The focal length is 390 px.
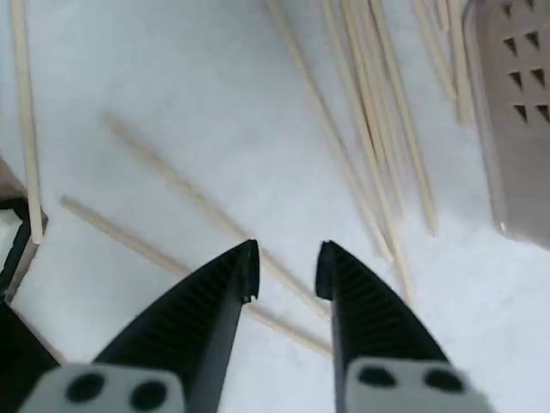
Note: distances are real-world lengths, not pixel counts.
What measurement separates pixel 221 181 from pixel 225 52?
0.07 metres

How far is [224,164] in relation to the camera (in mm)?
222

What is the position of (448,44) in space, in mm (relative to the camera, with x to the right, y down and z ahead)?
(91, -90, 215)

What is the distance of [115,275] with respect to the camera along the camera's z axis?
0.763ft

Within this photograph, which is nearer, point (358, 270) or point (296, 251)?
point (358, 270)

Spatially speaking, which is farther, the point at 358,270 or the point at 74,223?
the point at 74,223

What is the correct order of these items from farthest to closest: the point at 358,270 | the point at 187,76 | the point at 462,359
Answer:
the point at 462,359 → the point at 187,76 → the point at 358,270

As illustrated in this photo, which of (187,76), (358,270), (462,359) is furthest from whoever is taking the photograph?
(462,359)

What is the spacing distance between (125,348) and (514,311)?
9.77 inches

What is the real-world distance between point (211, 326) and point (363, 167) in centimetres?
15.5

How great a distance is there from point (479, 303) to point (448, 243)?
1.83 inches

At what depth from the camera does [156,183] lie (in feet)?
0.73

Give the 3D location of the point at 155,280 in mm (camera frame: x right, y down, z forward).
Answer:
(-77, 45, 235)

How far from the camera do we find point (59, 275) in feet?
0.76

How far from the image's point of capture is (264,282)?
0.24 metres

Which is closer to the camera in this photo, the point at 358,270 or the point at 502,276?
the point at 358,270

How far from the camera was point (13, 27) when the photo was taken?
7.91 inches

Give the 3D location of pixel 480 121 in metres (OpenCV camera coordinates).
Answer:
(0.112, -0.048, 0.221)

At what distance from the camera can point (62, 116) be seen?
8.34 inches

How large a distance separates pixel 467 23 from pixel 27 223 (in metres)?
0.26

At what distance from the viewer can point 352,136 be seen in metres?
0.22

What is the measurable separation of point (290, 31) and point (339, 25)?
1.07 inches

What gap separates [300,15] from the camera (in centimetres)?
20.8
